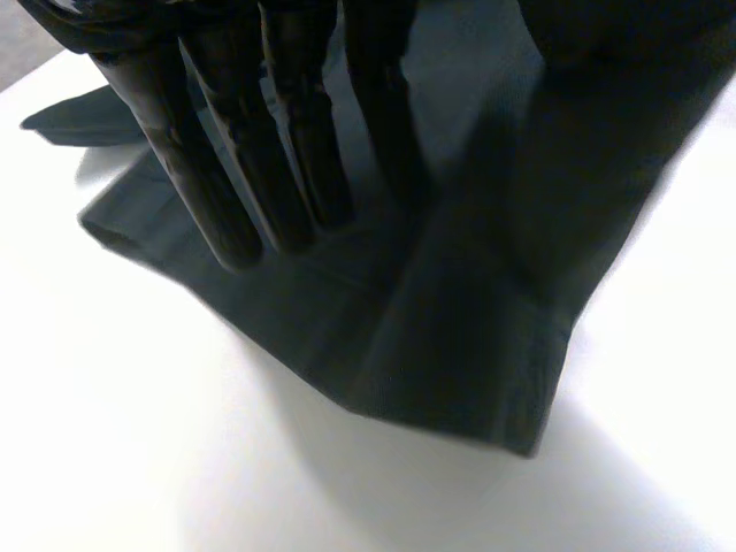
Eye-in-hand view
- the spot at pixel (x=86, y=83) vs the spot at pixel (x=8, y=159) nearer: The spot at pixel (x=8, y=159)
